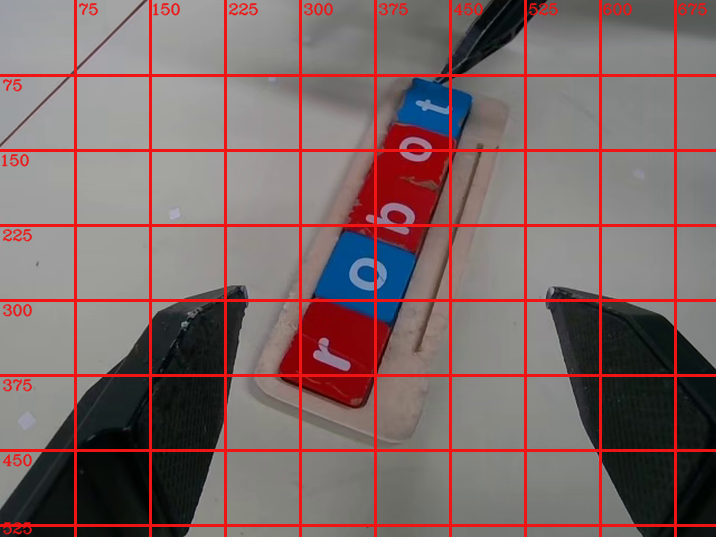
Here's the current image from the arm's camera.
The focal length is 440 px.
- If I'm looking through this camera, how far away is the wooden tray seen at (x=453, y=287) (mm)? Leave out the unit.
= 168
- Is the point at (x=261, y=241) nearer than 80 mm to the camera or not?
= nope
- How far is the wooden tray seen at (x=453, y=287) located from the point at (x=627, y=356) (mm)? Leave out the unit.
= 96
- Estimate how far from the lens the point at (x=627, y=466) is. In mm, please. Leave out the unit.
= 73
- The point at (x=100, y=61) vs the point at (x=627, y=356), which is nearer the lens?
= point at (x=627, y=356)
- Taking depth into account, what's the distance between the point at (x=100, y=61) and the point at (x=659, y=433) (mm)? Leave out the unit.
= 282
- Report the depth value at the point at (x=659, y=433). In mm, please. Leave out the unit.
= 65
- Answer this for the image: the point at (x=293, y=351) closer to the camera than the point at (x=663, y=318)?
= nope
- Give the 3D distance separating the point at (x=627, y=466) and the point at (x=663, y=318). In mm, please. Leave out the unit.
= 25
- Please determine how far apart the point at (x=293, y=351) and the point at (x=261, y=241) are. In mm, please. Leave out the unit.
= 51
